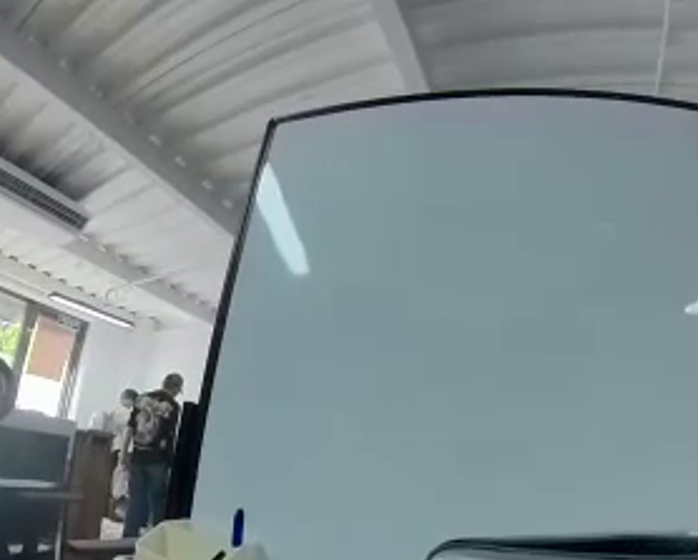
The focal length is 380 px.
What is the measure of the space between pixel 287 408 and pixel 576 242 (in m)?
0.429

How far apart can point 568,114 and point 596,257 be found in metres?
0.274

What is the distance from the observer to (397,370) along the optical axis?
442 millimetres

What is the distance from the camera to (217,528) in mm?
398

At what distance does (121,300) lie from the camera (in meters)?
4.198

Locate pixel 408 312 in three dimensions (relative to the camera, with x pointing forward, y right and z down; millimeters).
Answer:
(476, 74, 39)

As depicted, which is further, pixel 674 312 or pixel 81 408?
pixel 81 408

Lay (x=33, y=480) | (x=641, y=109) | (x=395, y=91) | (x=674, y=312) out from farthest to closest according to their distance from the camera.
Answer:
(x=395, y=91), (x=33, y=480), (x=641, y=109), (x=674, y=312)

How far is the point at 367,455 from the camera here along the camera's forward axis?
0.399 metres

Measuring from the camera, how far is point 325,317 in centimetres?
50.6

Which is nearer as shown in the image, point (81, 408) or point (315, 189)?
point (315, 189)

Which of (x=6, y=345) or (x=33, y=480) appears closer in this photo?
(x=33, y=480)

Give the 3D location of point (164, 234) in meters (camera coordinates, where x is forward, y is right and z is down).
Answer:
(3.379, -1.675, -0.477)

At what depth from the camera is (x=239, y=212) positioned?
120.76 inches

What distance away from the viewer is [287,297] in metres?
0.540

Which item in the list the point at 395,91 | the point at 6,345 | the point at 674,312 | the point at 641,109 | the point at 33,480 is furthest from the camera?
the point at 6,345

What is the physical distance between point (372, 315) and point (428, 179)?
230 mm

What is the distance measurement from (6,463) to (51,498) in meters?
0.329

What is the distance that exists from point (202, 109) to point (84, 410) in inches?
144.92

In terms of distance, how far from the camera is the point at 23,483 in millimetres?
1099

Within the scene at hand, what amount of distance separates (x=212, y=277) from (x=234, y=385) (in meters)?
3.651

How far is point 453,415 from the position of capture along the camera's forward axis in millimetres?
396

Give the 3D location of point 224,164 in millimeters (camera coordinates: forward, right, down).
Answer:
(2600, -830, -814)
